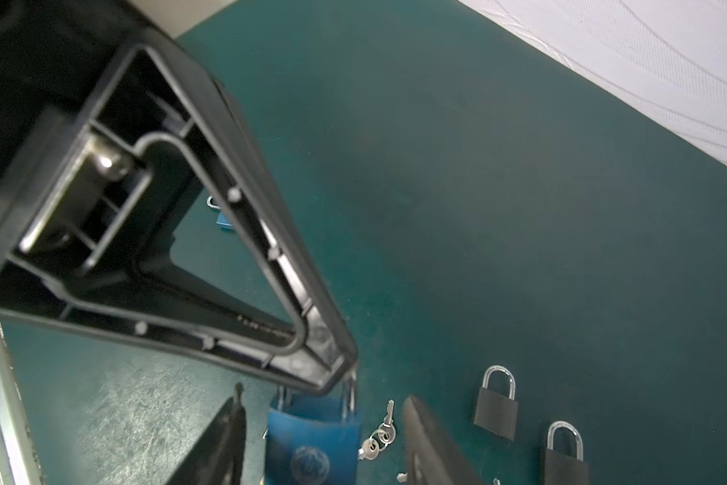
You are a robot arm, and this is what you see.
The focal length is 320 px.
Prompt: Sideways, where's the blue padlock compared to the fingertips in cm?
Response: left: 0.2

